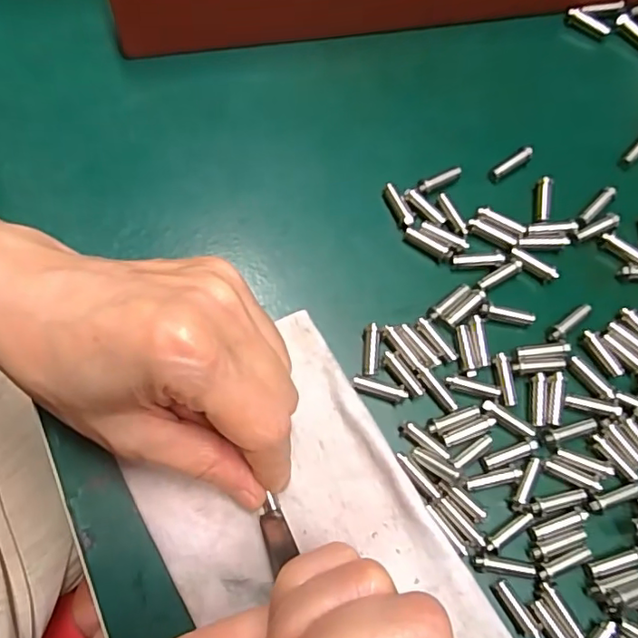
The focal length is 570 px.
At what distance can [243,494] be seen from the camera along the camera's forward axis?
0.187 m

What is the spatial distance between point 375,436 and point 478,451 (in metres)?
0.039

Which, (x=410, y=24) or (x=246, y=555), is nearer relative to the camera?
(x=246, y=555)

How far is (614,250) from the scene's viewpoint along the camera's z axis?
0.828ft

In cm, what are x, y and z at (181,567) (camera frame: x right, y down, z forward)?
(-4.8, 8.6, 18.5)

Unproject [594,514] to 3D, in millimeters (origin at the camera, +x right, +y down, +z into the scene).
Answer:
(98, 72, 206)

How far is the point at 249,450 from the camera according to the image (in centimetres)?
16.6

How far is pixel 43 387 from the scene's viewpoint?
16.7 cm

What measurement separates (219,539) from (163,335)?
83 mm

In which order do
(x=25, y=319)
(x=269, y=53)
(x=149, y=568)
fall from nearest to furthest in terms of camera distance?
(x=25, y=319) → (x=149, y=568) → (x=269, y=53)

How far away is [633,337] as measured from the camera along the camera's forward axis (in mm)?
235

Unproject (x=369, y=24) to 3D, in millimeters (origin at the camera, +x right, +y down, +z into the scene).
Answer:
(22, -134, 287)

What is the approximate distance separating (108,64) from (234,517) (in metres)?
0.212

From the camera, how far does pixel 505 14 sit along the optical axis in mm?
302

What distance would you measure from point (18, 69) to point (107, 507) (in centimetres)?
20.4

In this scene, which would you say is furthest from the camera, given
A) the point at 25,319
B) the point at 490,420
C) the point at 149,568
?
the point at 490,420

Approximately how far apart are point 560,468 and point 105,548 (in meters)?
0.167

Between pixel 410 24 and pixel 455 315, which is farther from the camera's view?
pixel 410 24

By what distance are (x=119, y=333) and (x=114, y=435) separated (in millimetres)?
36

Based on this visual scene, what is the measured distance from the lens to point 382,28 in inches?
11.48

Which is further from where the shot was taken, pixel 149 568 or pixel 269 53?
pixel 269 53

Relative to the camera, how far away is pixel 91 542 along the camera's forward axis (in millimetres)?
189

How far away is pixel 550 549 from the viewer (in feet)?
0.649
